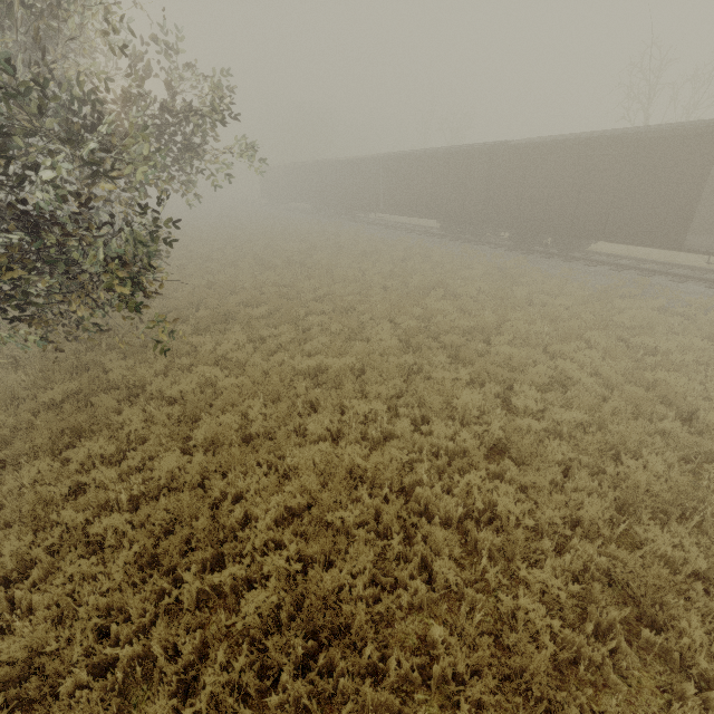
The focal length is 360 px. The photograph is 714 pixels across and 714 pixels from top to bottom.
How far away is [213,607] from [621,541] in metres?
5.52

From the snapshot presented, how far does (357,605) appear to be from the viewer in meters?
4.05

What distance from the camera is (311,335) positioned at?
34.8 feet

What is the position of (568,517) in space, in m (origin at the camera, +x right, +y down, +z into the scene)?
(3.00, 2.27, 5.06)

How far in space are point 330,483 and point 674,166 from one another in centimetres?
1496

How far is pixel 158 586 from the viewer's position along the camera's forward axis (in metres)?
4.43

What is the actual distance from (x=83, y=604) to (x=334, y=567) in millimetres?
2998

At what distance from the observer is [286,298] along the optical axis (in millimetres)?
13789

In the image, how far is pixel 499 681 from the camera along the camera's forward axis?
369 cm

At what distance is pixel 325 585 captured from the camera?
4246 mm

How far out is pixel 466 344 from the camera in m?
9.78

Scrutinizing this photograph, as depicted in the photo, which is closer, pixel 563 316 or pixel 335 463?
pixel 335 463

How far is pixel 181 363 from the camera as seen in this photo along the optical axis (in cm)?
930

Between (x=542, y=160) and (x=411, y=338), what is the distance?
11607 millimetres

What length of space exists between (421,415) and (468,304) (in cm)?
644

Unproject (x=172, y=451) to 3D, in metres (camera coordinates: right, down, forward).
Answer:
(-3.25, 1.66, 6.28)

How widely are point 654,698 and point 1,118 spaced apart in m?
10.9

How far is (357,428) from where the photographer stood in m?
6.73

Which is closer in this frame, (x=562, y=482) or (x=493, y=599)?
(x=493, y=599)

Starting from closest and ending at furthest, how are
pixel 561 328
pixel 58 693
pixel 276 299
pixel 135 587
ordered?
pixel 58 693 < pixel 135 587 < pixel 561 328 < pixel 276 299

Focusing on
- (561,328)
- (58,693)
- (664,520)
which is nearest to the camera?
(58,693)

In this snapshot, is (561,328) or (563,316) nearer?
(561,328)

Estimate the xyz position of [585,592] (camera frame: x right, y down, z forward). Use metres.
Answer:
(2.67, 2.76, 4.17)
